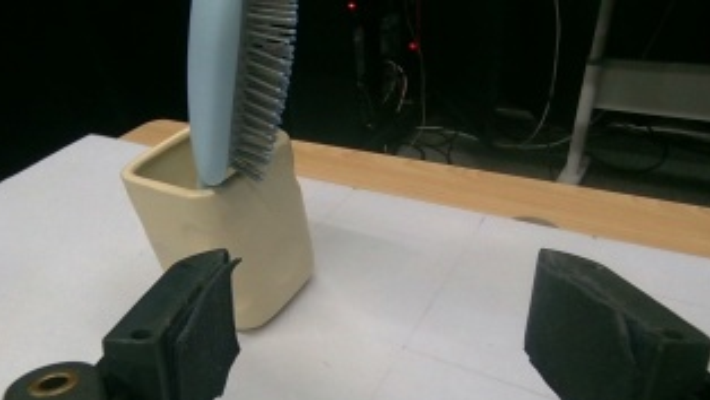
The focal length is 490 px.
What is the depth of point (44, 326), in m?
0.352
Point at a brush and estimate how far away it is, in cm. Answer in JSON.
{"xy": [243, 28], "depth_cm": 18.8}
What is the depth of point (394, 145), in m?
1.903
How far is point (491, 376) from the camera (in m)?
0.270
